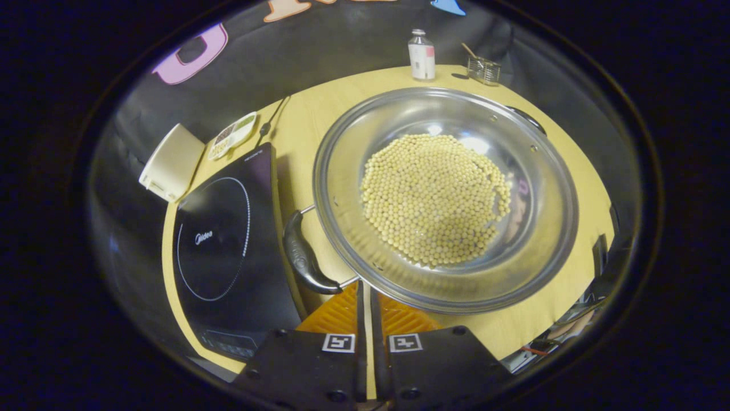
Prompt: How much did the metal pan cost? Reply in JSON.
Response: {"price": null, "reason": "can't tell from the photo"}

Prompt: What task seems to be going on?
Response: The gripper seems to be handling a metal pan of small, round, pale yellow pieces, perhaps for cooking.

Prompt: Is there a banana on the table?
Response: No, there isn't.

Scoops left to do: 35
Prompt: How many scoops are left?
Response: There are 35 scoops left to do.

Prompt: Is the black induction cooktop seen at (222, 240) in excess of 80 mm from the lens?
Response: Yes

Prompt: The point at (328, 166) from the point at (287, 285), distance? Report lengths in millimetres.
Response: 128 mm

